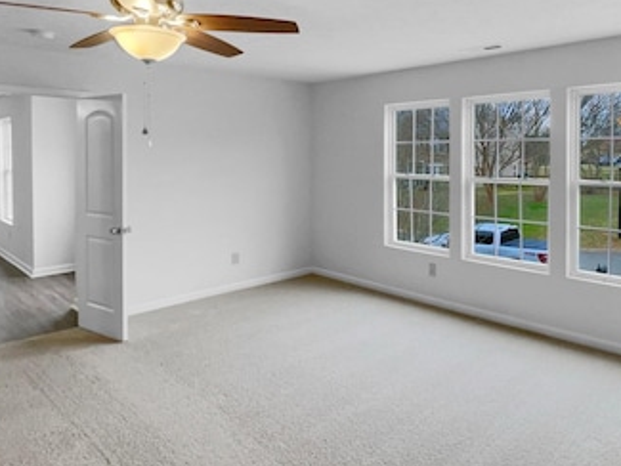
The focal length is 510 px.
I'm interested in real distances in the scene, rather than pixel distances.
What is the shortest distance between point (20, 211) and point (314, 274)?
4.17m

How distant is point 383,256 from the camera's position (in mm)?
5654

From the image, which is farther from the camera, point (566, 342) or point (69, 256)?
point (69, 256)

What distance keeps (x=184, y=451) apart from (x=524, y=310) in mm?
2860

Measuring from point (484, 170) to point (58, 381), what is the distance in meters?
3.70

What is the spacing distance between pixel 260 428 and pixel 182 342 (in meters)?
1.61

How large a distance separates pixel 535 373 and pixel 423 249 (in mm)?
1996

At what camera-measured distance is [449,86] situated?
469 centimetres

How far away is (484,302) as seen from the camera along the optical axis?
15.3 feet

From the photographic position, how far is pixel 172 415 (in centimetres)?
334

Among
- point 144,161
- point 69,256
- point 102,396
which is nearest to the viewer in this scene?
point 102,396

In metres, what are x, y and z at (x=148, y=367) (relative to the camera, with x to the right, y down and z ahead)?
(-1.09, 0.92, 4.07)

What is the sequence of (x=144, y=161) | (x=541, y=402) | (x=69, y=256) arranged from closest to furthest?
(x=541, y=402) → (x=144, y=161) → (x=69, y=256)

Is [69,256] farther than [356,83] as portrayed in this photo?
Yes

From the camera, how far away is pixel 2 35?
417 centimetres

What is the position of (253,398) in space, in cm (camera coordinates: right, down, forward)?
(-31, 100, 346)

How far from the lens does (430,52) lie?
4.17 m

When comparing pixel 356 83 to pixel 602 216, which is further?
pixel 356 83

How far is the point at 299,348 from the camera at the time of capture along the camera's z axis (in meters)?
4.21

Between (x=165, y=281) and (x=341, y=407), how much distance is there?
2.88 metres

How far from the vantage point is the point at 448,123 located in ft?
16.2

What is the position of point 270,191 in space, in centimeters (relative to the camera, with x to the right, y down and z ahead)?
(-41, -52, 618)

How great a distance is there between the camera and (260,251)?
6203 millimetres
